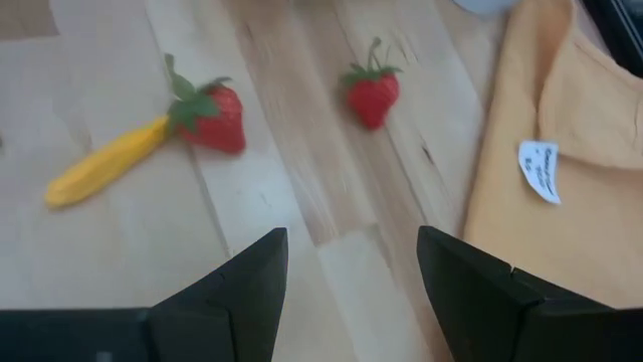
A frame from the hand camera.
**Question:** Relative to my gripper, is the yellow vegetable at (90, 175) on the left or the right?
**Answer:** left

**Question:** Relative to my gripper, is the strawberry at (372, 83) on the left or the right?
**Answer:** right

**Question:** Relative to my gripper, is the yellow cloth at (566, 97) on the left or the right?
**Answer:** right

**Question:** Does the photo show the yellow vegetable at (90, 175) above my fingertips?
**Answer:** yes

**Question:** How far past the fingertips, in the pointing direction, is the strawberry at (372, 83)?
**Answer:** 10.4 centimetres

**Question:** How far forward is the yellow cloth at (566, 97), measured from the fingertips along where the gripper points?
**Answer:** 18.8 centimetres

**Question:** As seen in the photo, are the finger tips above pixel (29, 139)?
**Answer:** no

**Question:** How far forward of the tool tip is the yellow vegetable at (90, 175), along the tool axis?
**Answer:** 4.1 centimetres

